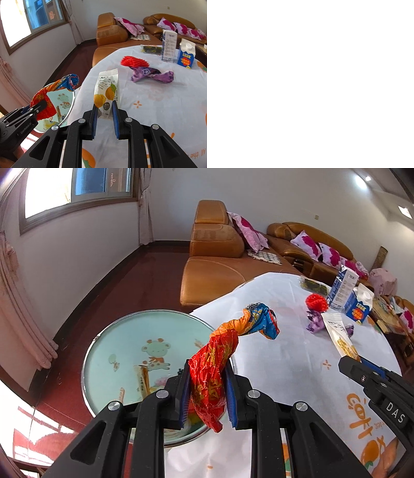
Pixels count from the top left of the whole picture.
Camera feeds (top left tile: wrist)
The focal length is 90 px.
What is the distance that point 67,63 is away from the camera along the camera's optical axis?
6.212 ft

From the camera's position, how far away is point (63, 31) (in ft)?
5.616

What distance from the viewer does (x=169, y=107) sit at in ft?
0.554

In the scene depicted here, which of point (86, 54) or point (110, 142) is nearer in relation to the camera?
point (110, 142)

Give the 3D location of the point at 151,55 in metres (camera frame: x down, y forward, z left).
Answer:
(-0.126, 0.340, -0.215)

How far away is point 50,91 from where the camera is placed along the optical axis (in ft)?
0.565

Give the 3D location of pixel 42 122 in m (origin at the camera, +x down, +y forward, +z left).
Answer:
(0.156, 0.273, 0.245)

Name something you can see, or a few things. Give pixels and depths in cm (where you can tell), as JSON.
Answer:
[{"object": "white tablecloth", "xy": [162, 102], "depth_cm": 18.4}, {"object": "purple wrapper", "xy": [151, 74], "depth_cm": 23.4}, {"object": "dark packet", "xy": [150, 49], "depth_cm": 34.7}, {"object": "red wrapper", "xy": [133, 61], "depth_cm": 21.0}, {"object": "blue milk carton", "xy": [186, 54]}]

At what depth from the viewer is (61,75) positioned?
1596 millimetres

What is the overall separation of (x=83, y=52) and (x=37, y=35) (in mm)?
1322

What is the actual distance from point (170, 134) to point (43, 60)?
1.650 meters

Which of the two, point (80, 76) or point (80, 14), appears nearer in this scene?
point (80, 76)

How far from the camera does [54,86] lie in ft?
0.579

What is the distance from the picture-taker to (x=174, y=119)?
0.144 m

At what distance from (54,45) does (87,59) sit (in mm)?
777

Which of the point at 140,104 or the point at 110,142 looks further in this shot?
the point at 140,104

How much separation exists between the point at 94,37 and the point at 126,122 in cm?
275.9

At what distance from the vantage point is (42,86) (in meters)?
1.178
